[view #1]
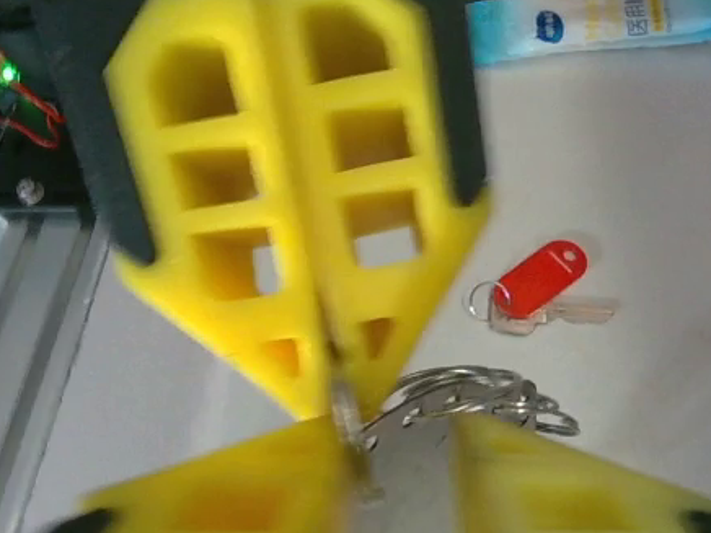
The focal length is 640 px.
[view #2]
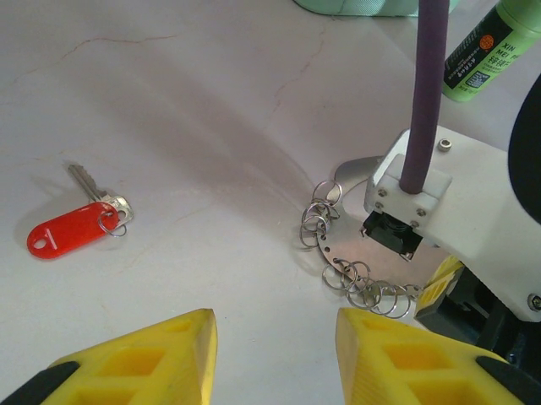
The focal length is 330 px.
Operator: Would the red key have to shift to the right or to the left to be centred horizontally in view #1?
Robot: left
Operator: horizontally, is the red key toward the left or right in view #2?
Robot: left
